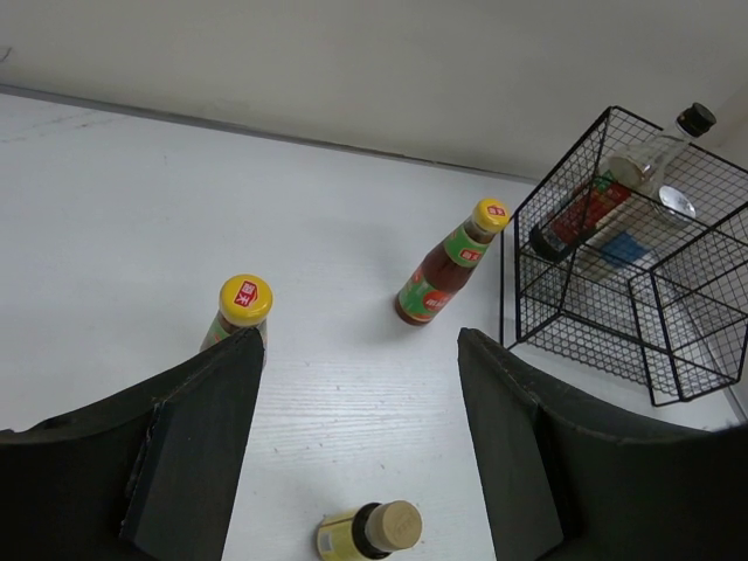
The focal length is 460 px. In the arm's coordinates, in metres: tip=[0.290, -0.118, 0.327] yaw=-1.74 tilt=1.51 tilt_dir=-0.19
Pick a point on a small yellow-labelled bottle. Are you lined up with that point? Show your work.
Small yellow-labelled bottle: at (375, 531)
Where the gripper would land, going straight down: (246, 507)
Offset right in the picture ≈ 0.070 m
Offset up in the picture ≈ -0.032 m
Picture right, in the arm's axes = (cos(yaw), sin(yaw)) = (cos(-1.74), sin(-1.74)) = (-0.168, -0.986)
Picture up, in the arm's axes = (-sin(yaw), cos(yaw)) = (0.986, -0.168)
Move = offset right × picture right + offset up × picture up = 0.070 × (-0.168, -0.986) + (-0.032) × (0.986, -0.168) = (-0.043, -0.064) m
Target = tip + move = (0.290, -0.118) + (-0.043, -0.064) = (0.247, -0.182) m
Length of the move = √((-0.043)² + (-0.064)²) = 0.077 m
Lined up (within 0.02 m)? 0.077 ≥ 0.02, so no
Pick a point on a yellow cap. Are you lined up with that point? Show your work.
Yellow cap: at (246, 303)
Where the gripper would land, going straight down: (246, 507)
Offset right in the picture ≈ -0.035 m
Offset up in the picture ≈ 0.084 m
Picture right, in the arm's axes = (cos(yaw), sin(yaw)) = (cos(-1.74), sin(-1.74)) = (-0.168, -0.986)
Picture up, in the arm's axes = (-sin(yaw), cos(yaw)) = (0.986, -0.168)
Move = offset right × picture right + offset up × picture up = -0.035 × (-0.168, -0.986) + 0.084 × (0.986, -0.168) = (0.089, 0.020) m
Target = tip + move = (0.290, -0.118) + (0.089, 0.020) = (0.379, -0.098) m
Length of the move = √(0.089² + 0.020²) = 0.091 m
Lined up (within 0.02 m)? 0.091 ≥ 0.02, so no
